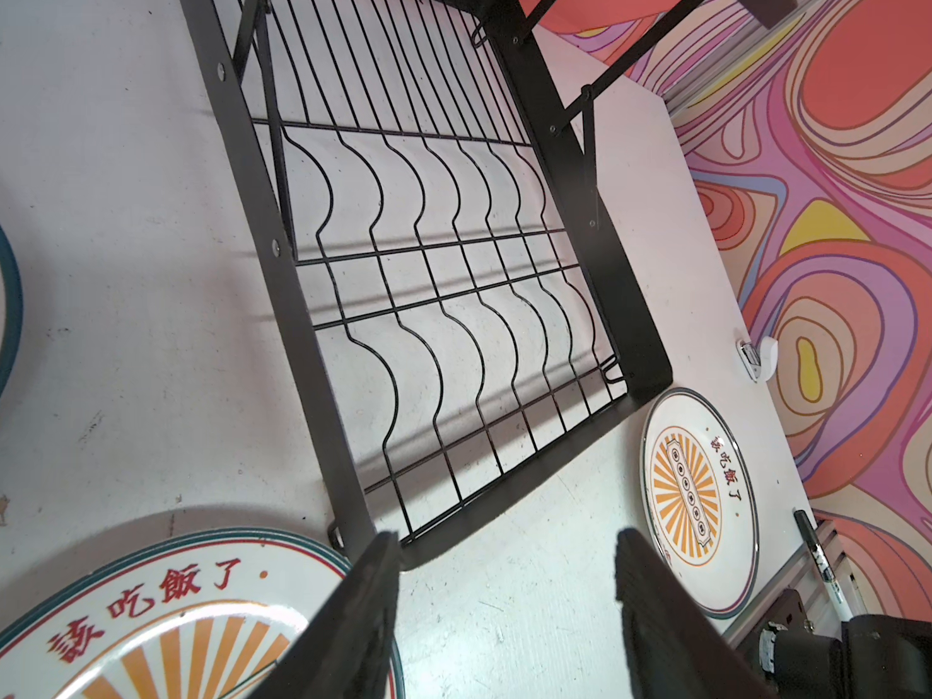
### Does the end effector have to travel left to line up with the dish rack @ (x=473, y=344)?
Yes

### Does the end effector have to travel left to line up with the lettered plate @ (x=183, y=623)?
Yes

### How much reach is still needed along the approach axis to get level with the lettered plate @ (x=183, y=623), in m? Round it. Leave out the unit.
0.05

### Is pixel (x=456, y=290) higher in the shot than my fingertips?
Yes

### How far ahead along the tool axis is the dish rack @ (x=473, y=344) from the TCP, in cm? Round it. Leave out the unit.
21

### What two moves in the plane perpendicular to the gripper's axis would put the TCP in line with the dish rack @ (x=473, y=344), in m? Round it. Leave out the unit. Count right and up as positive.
(-0.02, -0.07)

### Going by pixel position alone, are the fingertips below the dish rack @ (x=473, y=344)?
Yes

